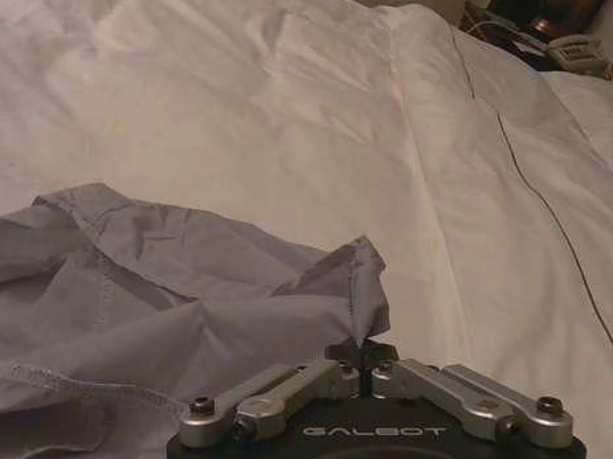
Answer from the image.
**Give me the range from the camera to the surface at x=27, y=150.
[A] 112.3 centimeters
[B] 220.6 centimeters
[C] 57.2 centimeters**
C

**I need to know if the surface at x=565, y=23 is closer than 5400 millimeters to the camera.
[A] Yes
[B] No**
A

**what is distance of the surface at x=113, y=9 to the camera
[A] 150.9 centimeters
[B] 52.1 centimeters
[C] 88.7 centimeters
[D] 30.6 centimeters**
C

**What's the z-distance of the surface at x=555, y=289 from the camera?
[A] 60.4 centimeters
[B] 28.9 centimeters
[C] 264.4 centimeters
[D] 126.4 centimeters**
A

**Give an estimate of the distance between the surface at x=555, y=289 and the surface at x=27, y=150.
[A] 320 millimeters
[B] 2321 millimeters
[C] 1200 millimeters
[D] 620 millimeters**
D

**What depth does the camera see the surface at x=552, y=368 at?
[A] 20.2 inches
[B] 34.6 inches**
A

